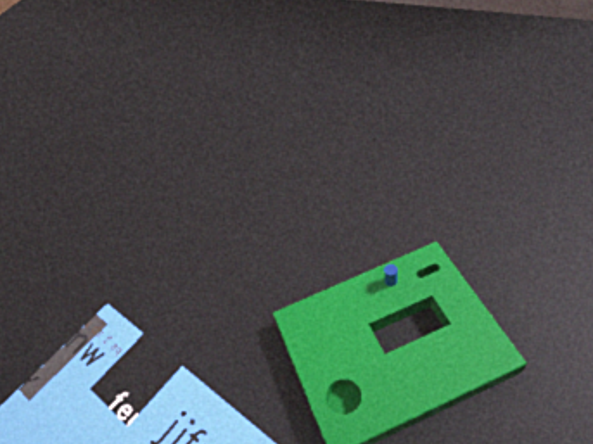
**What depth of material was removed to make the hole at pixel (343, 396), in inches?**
0.3 inches.

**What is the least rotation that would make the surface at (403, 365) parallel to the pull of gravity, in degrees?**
90°.

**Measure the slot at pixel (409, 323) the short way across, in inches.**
0.7 inches.

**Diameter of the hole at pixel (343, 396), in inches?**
0.6 inches.

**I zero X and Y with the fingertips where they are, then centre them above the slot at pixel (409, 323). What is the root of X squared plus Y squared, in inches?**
3.1 inches.

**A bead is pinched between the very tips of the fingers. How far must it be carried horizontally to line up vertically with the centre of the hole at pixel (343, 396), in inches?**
1.6 inches.

